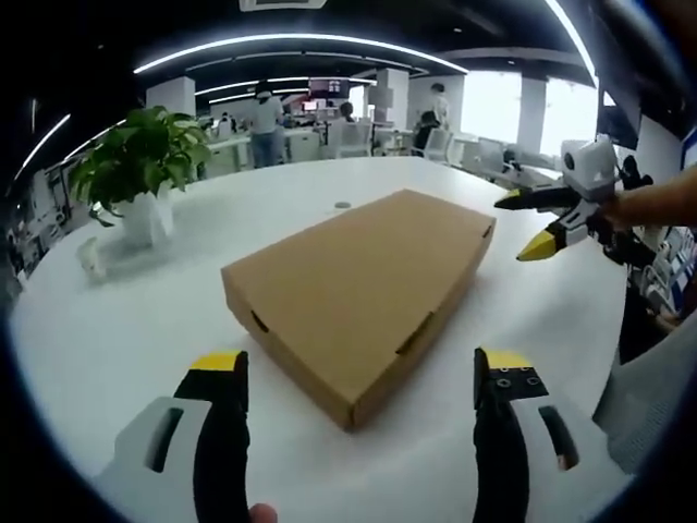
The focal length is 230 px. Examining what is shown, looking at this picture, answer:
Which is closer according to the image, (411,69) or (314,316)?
(314,316)

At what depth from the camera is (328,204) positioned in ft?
1.771

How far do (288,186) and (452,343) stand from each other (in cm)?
61.2

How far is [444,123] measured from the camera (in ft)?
9.349

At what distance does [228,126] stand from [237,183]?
4.948m

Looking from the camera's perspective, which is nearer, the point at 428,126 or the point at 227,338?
the point at 227,338

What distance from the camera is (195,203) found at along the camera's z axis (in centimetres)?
58.0

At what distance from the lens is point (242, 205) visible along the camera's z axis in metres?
0.542

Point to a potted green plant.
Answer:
[142,174]

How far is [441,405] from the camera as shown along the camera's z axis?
164 millimetres

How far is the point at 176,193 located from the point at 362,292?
95.1 centimetres

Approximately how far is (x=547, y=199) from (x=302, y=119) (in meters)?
6.102

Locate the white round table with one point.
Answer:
(131, 327)

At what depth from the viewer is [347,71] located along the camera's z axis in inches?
208.03

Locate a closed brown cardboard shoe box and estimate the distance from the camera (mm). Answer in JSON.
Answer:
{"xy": [359, 289], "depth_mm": 163}

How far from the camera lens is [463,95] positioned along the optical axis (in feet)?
14.444

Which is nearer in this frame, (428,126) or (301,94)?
(428,126)

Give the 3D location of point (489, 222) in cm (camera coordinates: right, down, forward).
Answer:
(17.1, -3.9, 26.4)

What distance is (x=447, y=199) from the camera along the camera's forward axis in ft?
1.954

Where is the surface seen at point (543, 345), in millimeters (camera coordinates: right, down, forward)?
(232, 116, 200)
